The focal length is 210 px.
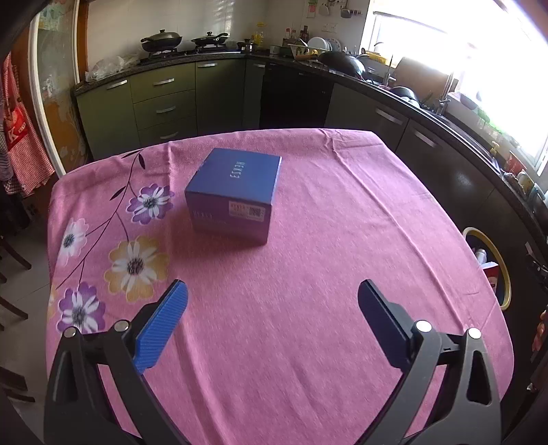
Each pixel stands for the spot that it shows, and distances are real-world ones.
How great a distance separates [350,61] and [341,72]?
0.10 m

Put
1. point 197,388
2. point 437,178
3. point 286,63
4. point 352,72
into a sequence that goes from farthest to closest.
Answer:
1. point 286,63
2. point 352,72
3. point 437,178
4. point 197,388

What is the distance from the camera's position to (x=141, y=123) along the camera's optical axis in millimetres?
1166

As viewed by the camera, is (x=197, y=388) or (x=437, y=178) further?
(x=437, y=178)

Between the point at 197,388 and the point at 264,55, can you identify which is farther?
the point at 264,55

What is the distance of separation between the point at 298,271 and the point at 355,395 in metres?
0.13

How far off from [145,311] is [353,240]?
210mm

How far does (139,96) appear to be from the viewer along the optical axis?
1022mm

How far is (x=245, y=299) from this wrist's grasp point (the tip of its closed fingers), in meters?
0.05

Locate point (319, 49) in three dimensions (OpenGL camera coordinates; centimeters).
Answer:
(30.0, 111.3, -97.5)

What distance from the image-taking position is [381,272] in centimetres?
19.8

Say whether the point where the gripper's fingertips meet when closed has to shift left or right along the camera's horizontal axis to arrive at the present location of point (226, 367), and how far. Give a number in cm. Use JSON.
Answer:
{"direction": "left", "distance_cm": 3.4}

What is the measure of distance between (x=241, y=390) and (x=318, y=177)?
0.886 ft

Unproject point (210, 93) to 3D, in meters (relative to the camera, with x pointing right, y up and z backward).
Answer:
(-0.458, 0.976, -1.307)

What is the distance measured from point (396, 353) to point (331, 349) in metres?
0.10

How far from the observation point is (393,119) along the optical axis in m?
0.64

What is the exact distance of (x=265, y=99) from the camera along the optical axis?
1.27 meters

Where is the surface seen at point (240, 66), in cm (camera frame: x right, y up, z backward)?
(-24.1, 119.4, -125.0)

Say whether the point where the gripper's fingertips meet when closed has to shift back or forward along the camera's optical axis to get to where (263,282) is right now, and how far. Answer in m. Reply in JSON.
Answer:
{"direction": "forward", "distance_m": 0.050}

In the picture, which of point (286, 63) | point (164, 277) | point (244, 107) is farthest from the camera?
point (244, 107)

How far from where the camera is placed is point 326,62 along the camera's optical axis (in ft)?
2.71

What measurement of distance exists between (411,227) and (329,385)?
9.05 inches

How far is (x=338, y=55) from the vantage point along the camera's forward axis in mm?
792

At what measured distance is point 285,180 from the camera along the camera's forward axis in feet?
0.91

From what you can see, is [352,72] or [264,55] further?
[264,55]

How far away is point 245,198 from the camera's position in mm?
167

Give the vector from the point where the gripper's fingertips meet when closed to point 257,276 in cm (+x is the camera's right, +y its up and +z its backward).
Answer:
(-1.3, -1.1, -5.3)
